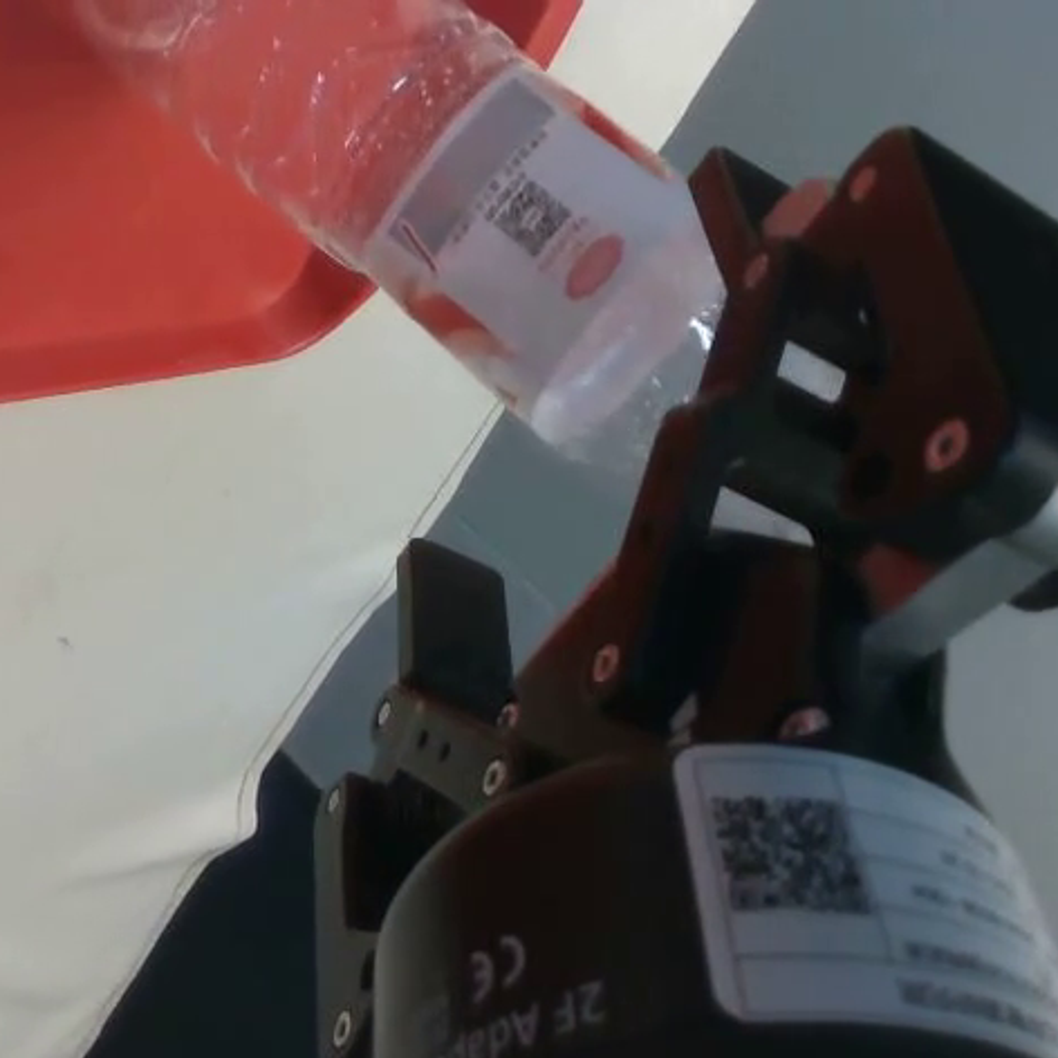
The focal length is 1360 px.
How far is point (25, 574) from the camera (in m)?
0.495
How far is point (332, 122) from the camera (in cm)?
28.1
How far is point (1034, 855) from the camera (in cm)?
122.1
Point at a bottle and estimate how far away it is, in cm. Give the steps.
Location: (536, 236)
Edge pixels: (337, 256), (514, 48)
Apparent size = √((514 - 337)² + (256 - 48)²) = 273 px
True size ≈ 5.5 cm
Distance from the camera = focal length · true size / apparent size = 1360 · 5.5 / 273 = 27.4 cm
